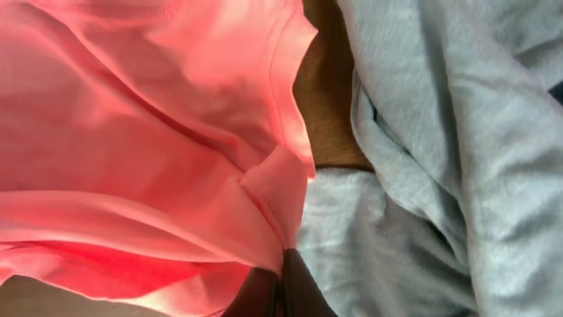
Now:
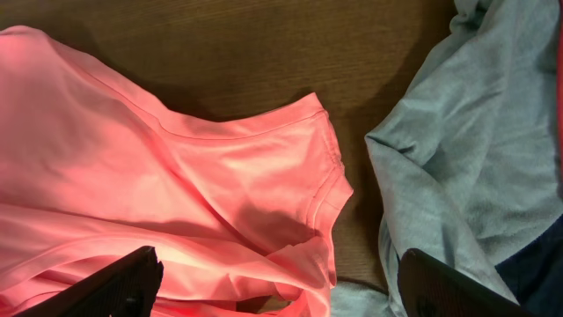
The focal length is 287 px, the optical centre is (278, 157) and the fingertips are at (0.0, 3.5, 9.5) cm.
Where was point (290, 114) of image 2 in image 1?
out of view
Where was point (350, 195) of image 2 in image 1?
[313, 38]
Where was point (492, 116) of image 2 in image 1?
out of view
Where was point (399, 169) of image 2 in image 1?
out of view
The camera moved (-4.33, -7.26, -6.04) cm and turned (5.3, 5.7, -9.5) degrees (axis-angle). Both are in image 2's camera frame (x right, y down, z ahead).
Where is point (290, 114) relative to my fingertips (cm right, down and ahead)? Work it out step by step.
Same point in image 1: out of view, so can't triangulate
Depth by eye ≈ 23.4 cm
Right of the camera = (x − centre x) × depth / focal length = (290 − 278) × 23.4 / 287 = 1.0 cm
Down from the camera = (y − centre y) × depth / focal length = (114 − 157) × 23.4 / 287 = -3.5 cm
From the fingertips = (right, down, depth) − fingertips = (1.0, -3.5, 23.4) − (0.0, 3.5, 9.5) = (1.0, -7.0, 13.9) cm
Between the fingers? no
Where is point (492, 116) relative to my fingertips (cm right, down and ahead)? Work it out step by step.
Same point in image 1: out of view, so can't triangulate
Depth by eye ≈ 17.7 cm
Right of the camera ≈ 13.4 cm
Down from the camera ≈ -2.6 cm
From the fingertips = (right, down, depth) − fingertips = (13.4, -2.6, 17.7) − (0.0, 3.5, 9.5) = (13.4, -6.1, 8.2) cm
Between the fingers? no
